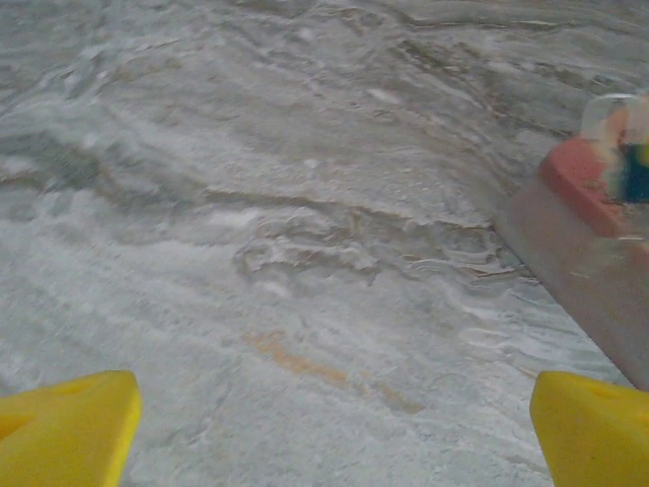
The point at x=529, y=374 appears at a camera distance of 27.6 cm.
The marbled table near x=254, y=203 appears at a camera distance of 31.0 cm.
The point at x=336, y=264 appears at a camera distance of 29.5 cm.
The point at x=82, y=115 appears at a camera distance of 32.7 cm.
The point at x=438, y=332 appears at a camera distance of 28.1 cm.
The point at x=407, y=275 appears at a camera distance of 29.9 cm.
